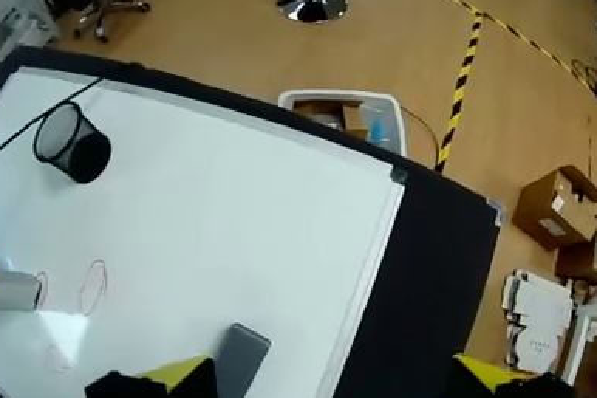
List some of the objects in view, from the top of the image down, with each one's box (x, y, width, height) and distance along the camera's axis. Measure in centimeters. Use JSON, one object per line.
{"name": "white plastic bin", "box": [278, 88, 129, 68], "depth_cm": 107.9}
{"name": "cardboard box", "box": [292, 99, 76, 42], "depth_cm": 100.3}
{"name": "black mesh pen holder", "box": [34, 102, 77, 82], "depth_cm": 32.7}

